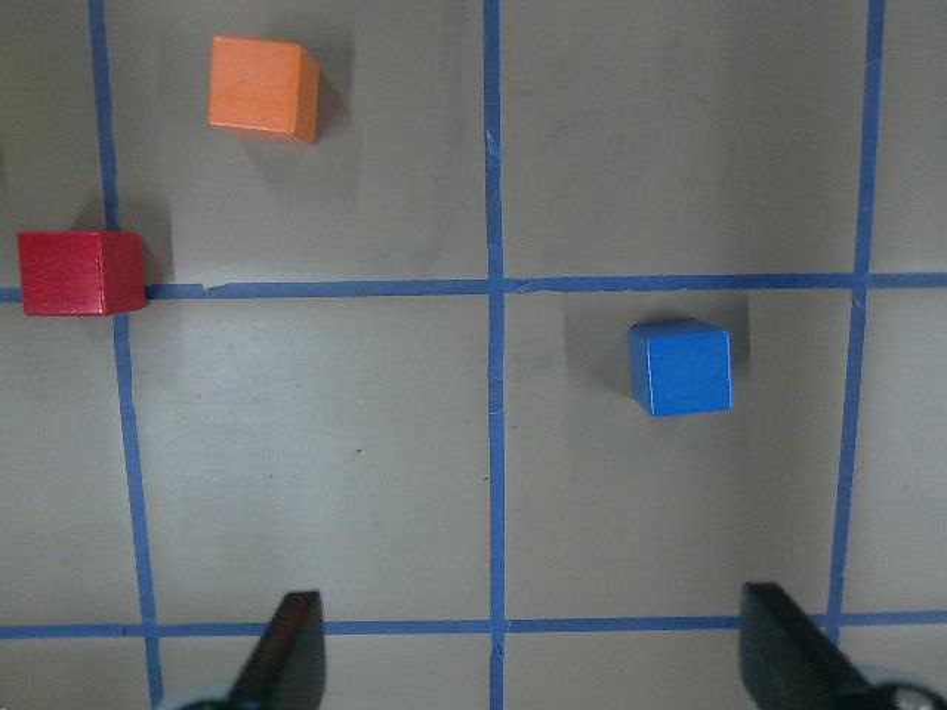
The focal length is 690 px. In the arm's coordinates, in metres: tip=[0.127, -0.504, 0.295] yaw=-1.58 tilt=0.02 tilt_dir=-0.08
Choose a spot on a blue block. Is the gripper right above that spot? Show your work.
Blue block: at (682, 376)
Where the gripper would land: (495, 399)
Error right in the image ≈ 0.109 m
Error up in the image ≈ 0.019 m
Image right, in the arm's axes = (cos(yaw), sin(yaw)) = (cos(-1.58), sin(-1.58)) = (-0.009, -1.000)
Image up, in the arm's axes = (-sin(yaw), cos(yaw)) = (1.000, -0.009)
Move = error right · image right + error up · image up = 0.109 · (-0.009, -1.000) + 0.019 · (1.000, -0.009) = (0.018, -0.109) m
Target = tip + move = (0.127, -0.504) + (0.018, -0.109) = (0.145, -0.613) m
Length of the move = √(0.018² + (-0.109)²) = 0.110 m
Lined up (within 0.02 m)? 0.110 ≥ 0.02, so no
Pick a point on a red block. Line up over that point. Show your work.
Red block: at (74, 272)
Where the gripper would land: (495, 399)
Error right in the image ≈ -0.241 m
Error up in the image ≈ 0.089 m
Image right, in the arm's axes = (cos(yaw), sin(yaw)) = (cos(-1.58), sin(-1.58)) = (-0.009, -1.000)
Image up, in the arm's axes = (-sin(yaw), cos(yaw)) = (1.000, -0.009)
Move = error right · image right + error up · image up = -0.241 · (-0.009, -1.000) + 0.089 · (1.000, -0.009) = (0.091, 0.240) m
Target = tip + move = (0.127, -0.504) + (0.091, 0.240) = (0.218, -0.264) m
Length of the move = √(0.091² + 0.240²) = 0.257 m
Already lined up (within 0.02 m)? 0.257 ≥ 0.02, so no
